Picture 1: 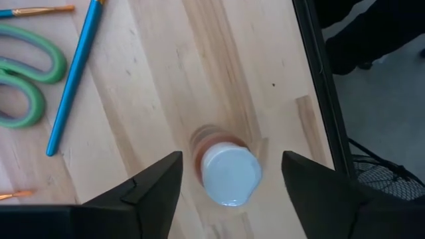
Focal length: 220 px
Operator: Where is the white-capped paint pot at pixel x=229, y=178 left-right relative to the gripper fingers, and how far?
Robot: Left 0.4 cm.
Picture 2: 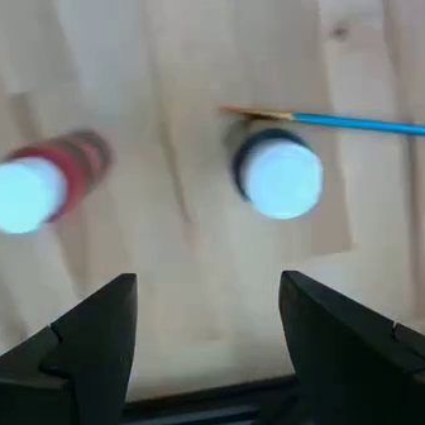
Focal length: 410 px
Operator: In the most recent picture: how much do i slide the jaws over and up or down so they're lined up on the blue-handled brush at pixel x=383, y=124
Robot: Right 10.3 cm, up 2.8 cm.
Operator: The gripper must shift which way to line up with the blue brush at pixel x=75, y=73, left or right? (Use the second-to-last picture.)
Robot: Left.
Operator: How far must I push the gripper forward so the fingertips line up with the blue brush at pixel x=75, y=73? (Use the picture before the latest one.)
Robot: 7.5 cm.
